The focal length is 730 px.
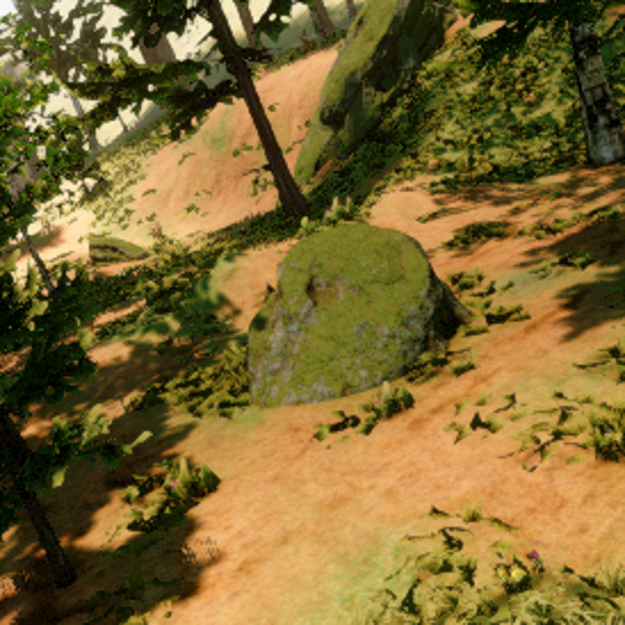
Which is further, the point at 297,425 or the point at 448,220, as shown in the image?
the point at 448,220

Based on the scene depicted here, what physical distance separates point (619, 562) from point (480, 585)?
796mm

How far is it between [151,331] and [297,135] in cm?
1493

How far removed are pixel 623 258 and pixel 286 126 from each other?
18256mm

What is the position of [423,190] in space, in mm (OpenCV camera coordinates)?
(2177, -2432, 15006)

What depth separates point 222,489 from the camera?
6.70 metres

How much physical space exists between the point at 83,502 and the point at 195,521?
178cm

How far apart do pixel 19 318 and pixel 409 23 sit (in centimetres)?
1839

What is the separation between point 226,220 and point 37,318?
1675 cm

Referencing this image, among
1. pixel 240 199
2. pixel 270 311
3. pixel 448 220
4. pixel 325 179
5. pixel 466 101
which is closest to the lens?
pixel 270 311

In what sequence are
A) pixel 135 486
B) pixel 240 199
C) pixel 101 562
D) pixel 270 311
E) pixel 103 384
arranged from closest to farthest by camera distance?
pixel 101 562 < pixel 135 486 < pixel 270 311 < pixel 103 384 < pixel 240 199

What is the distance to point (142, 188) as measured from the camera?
28.2 metres

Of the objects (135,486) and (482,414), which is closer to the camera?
(482,414)

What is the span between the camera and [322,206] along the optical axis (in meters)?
19.6

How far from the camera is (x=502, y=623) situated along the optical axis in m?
3.90

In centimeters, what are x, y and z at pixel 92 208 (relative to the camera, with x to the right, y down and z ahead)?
(-912, -421, 2964)

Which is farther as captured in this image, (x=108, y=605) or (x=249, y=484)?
(x=249, y=484)

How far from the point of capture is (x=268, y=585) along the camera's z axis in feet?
16.5

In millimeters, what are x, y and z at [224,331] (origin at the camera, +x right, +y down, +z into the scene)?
(-1429, 328, 11502)

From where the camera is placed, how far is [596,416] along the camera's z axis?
17.6 ft

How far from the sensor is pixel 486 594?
430 centimetres

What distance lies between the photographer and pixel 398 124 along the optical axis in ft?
66.5

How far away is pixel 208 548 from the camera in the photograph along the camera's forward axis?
577 centimetres
